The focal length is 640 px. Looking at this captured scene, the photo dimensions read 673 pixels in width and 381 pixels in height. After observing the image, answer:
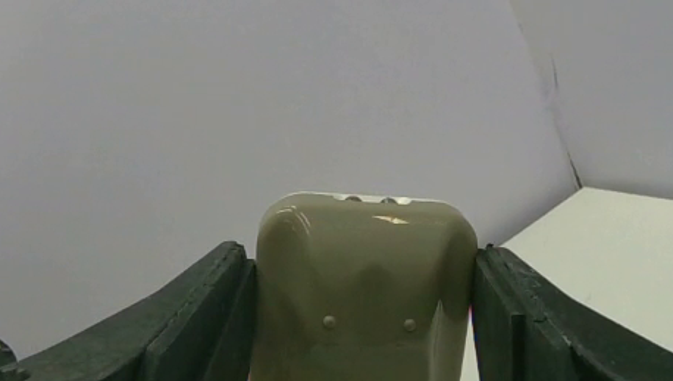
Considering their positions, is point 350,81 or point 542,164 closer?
point 350,81

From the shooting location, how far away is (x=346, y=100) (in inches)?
29.23

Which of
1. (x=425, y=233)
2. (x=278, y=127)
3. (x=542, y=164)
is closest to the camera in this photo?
(x=425, y=233)

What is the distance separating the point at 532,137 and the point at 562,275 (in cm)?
23.7

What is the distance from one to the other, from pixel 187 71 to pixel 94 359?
2.048ft

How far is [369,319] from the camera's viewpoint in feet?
0.448

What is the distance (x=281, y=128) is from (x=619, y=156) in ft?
1.392

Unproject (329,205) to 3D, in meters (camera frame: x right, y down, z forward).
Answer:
(-0.001, 0.003, 0.136)

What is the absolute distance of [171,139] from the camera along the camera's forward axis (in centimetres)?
67.8

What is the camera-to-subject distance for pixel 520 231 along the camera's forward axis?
33.69 inches

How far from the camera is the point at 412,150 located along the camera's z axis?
0.781 meters

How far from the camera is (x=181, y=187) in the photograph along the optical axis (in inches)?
27.04

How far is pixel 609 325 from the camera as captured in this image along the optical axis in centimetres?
9.3

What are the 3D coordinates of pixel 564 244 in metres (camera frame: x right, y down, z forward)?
(0.267, 0.063, 0.729)

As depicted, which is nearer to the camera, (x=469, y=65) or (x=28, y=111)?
(x=28, y=111)

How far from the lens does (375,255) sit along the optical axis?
135mm

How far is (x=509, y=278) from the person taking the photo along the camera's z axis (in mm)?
117

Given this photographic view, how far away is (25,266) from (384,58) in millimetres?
442

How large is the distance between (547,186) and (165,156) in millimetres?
504

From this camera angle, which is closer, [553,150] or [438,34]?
[438,34]

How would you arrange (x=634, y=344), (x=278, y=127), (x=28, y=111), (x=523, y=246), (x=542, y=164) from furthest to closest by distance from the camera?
1. (x=542, y=164)
2. (x=523, y=246)
3. (x=278, y=127)
4. (x=28, y=111)
5. (x=634, y=344)

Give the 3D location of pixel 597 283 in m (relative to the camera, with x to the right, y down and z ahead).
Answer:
(0.265, 0.094, 0.632)

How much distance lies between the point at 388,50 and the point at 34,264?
44.3 centimetres
